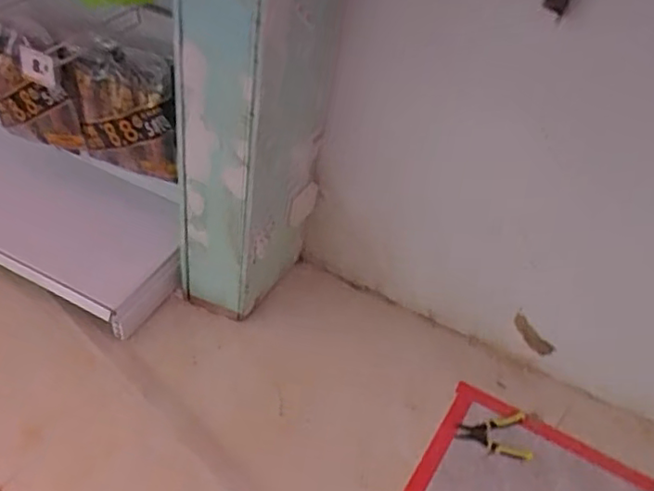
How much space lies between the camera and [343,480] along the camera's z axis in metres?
1.254

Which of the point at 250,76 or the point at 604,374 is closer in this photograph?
the point at 250,76

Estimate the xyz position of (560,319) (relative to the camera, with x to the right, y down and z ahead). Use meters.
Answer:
(0.523, 0.168, 1.434)

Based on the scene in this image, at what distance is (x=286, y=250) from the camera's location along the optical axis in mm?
1584

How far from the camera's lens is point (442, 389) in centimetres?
139.7

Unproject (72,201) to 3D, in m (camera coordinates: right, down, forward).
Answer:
(-0.797, -0.137, 1.895)

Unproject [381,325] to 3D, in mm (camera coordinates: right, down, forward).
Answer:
(131, 194, 1513)

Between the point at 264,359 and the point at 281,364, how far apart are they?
4.0 centimetres

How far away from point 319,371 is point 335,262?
0.979 ft

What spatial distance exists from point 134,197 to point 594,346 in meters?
1.238

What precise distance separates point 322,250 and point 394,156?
33.6cm

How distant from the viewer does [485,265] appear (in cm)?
150.1

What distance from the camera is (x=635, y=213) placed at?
1.322 metres

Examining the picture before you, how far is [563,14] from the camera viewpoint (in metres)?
1.016

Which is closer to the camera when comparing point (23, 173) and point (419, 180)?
point (419, 180)

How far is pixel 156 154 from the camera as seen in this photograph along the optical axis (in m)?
1.342

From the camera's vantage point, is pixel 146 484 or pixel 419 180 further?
pixel 419 180

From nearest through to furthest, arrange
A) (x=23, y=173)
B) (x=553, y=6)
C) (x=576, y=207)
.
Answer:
1. (x=553, y=6)
2. (x=576, y=207)
3. (x=23, y=173)

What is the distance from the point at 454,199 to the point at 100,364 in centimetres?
87.7

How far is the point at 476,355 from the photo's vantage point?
145.0 cm

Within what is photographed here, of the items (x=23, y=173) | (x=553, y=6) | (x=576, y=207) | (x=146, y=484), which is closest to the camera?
(x=553, y=6)

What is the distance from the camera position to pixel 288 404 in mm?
1365

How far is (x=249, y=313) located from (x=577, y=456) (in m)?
0.784
